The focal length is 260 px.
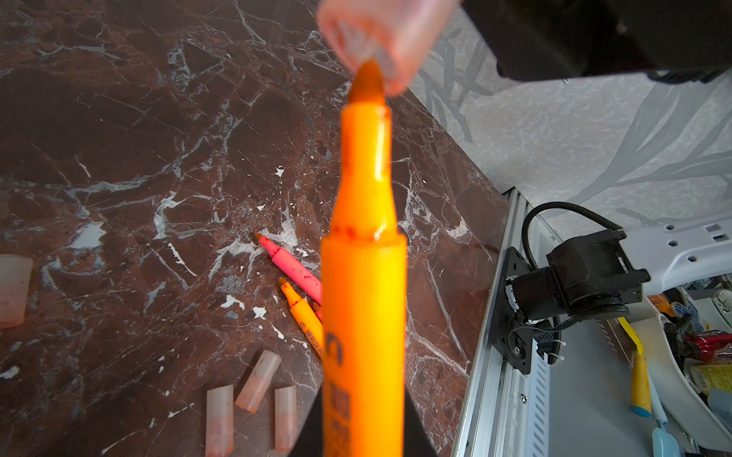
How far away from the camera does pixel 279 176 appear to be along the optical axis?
28.2 centimetres

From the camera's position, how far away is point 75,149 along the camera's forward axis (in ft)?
0.641

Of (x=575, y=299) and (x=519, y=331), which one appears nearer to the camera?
(x=575, y=299)

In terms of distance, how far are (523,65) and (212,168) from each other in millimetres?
258

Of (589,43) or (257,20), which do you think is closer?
(589,43)

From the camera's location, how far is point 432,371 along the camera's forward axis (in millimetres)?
276

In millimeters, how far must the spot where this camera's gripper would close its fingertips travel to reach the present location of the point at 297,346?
142

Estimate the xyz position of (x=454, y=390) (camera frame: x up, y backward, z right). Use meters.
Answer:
(-0.167, -0.280, 0.097)

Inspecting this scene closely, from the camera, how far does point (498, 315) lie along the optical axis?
36.0 cm

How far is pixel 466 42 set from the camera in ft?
1.758

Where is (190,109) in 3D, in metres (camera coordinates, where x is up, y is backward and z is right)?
(0.112, -0.261, -0.178)

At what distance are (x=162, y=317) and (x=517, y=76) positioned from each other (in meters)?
0.237

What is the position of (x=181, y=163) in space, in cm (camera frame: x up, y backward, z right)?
(5.4, -23.3, -16.7)

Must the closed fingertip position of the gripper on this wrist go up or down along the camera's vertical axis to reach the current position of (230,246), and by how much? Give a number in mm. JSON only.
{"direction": "up", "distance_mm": 35}

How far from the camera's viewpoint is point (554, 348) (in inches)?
16.11

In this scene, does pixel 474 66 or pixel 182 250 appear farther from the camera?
pixel 474 66

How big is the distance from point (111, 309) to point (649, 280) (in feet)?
1.548

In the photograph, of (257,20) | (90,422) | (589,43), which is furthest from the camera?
(257,20)

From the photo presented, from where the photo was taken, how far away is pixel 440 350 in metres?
0.295

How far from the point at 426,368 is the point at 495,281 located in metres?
0.206

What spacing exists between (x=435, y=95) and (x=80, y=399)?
0.693 meters

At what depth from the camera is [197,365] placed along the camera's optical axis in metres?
0.178

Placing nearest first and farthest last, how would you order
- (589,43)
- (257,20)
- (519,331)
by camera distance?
1. (589,43)
2. (519,331)
3. (257,20)

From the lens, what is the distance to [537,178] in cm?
59.8

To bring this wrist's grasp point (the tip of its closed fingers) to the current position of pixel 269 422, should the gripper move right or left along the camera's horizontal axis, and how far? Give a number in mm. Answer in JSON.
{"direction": "left", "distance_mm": 68}

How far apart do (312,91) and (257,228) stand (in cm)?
23.2

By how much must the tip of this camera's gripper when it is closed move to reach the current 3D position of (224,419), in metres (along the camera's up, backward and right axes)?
(-0.065, -0.070, -0.089)
